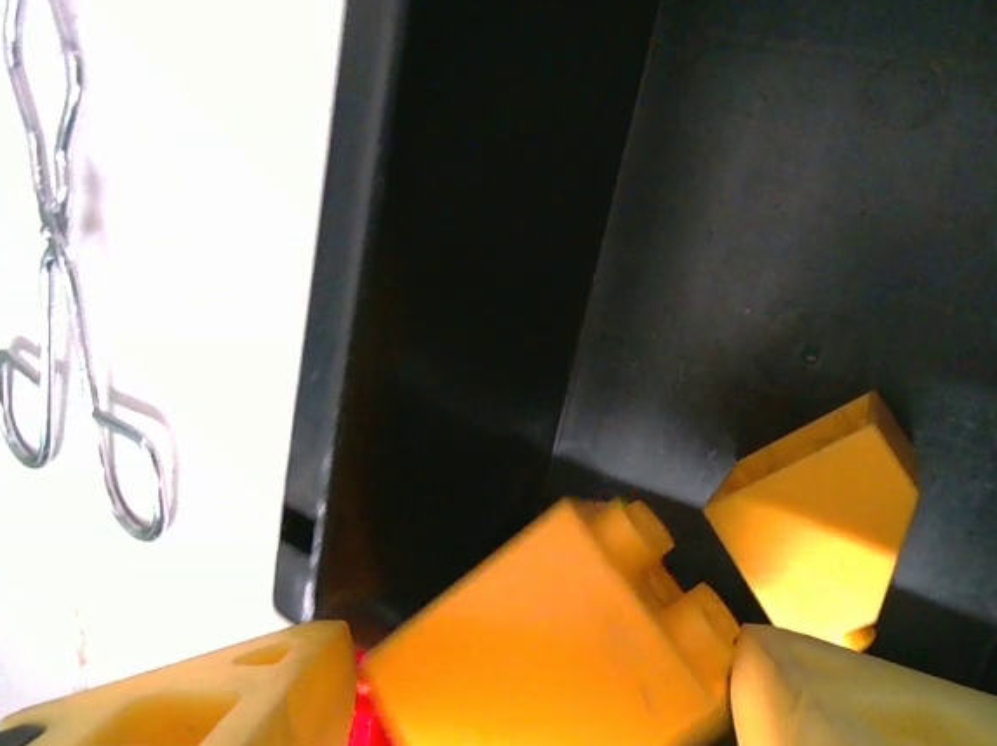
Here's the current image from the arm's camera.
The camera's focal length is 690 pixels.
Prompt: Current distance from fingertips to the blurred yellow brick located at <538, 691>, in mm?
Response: 7 mm

